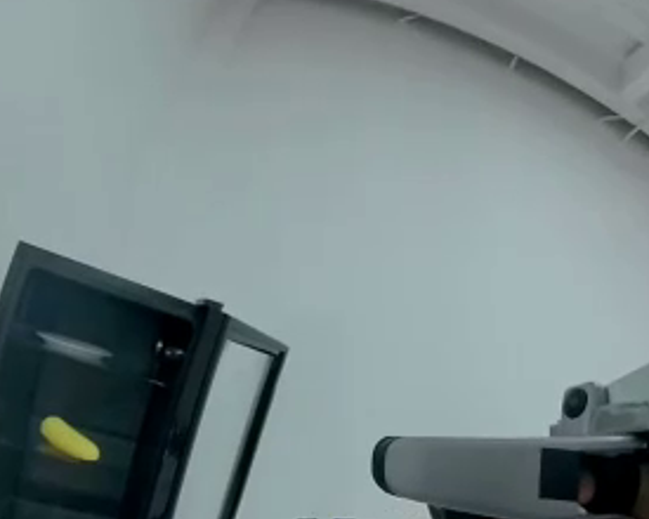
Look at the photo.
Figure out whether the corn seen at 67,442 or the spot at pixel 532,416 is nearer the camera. the corn seen at 67,442
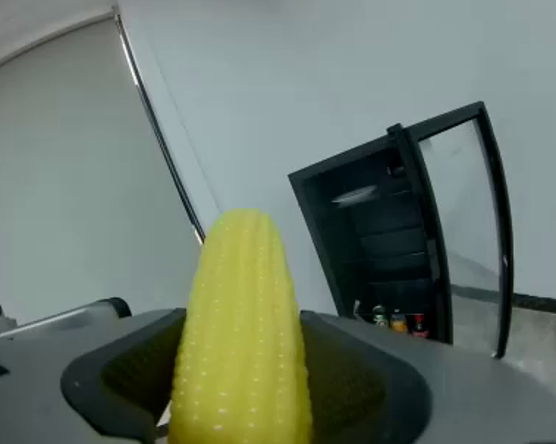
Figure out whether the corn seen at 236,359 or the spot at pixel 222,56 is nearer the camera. the corn seen at 236,359
